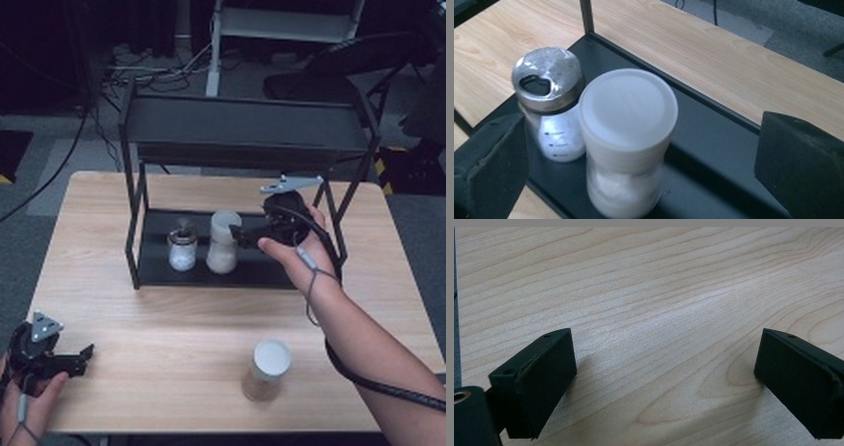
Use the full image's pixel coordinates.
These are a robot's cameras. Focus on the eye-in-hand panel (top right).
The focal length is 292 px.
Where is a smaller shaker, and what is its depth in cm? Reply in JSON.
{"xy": [552, 103], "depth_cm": 20.8}
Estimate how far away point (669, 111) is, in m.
0.16
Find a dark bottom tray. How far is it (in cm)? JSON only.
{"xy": [720, 167], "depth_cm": 28.0}
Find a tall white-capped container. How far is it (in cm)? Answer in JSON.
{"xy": [625, 141], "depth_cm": 14.9}
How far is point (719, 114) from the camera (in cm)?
31.4
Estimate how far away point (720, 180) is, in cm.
27.2
